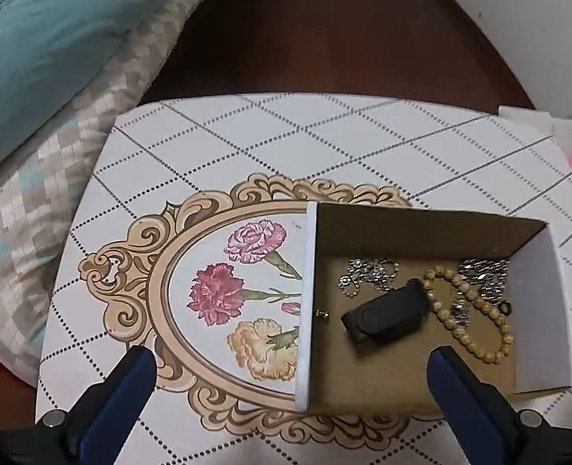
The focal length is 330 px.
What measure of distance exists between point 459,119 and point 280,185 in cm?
22.4

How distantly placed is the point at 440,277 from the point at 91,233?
0.309m

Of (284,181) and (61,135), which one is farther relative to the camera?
(61,135)

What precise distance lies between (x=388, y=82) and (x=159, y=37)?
2.680ft

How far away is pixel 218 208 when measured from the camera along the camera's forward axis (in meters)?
0.280

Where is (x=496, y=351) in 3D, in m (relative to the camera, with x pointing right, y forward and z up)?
(0.166, 0.209, -0.091)

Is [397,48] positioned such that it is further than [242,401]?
Yes

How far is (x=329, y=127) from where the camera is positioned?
1.046 ft

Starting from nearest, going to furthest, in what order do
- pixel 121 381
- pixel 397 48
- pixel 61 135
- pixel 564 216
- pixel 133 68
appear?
pixel 121 381 < pixel 564 216 < pixel 61 135 < pixel 133 68 < pixel 397 48

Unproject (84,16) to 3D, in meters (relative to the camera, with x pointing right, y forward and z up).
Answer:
(-0.259, 0.299, 0.283)

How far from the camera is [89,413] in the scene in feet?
0.217

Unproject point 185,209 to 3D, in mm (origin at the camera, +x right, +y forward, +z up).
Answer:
(-88, 282, 21)

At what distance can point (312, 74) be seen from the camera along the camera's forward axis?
1.050 m

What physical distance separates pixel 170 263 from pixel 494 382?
0.908 ft

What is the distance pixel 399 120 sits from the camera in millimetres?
323

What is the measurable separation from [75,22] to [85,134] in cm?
15.6

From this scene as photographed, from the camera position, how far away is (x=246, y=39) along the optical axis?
1.178 meters

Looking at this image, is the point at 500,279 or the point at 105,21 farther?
the point at 105,21

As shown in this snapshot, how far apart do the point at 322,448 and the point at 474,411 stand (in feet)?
0.514

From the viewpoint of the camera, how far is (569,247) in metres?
0.248

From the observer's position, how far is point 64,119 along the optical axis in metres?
0.334

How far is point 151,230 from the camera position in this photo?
0.273 m

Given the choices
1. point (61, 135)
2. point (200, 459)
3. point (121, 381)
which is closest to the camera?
point (121, 381)
